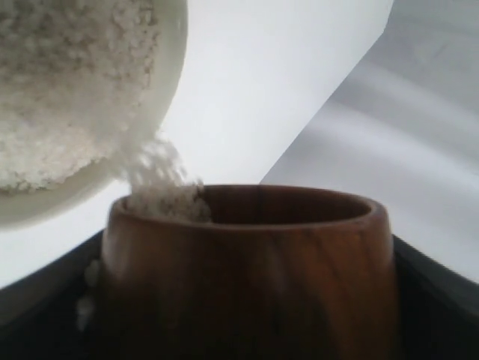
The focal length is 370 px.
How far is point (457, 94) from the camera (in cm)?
69.0
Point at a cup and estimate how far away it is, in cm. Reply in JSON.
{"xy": [247, 271], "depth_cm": 6.8}
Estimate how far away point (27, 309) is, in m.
0.07
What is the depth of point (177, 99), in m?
0.27
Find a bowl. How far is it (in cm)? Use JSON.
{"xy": [155, 91], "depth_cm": 17.9}
